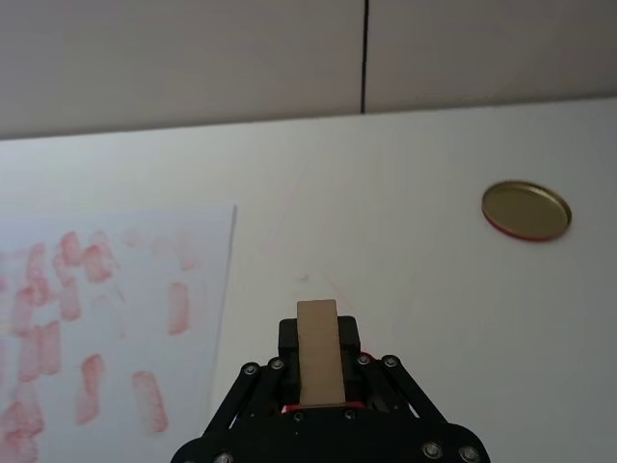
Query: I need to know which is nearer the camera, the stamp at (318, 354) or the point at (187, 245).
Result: stamp at (318, 354)
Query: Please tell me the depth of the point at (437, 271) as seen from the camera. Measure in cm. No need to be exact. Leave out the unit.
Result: 28
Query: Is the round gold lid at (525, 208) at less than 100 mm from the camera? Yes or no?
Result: no
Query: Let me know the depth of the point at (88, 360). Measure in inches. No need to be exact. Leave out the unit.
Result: 10
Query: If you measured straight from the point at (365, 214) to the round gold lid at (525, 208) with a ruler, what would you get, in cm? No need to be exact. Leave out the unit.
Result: 13
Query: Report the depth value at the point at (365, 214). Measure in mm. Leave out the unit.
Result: 317
